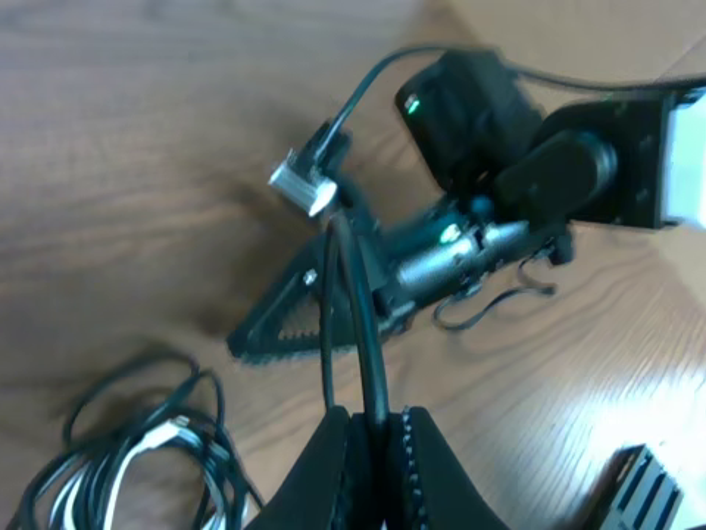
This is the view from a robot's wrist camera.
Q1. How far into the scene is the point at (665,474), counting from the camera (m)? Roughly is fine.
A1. Close to 0.47 metres.

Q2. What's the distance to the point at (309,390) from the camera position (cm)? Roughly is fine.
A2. Depth: 37 centimetres.

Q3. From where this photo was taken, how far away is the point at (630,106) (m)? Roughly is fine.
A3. 0.18 metres, roughly.

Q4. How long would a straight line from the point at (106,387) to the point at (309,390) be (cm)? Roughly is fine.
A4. Approximately 14 centimetres.

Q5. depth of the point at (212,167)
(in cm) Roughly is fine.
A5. Looks like 44 centimetres.

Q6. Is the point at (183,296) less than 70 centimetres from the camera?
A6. yes

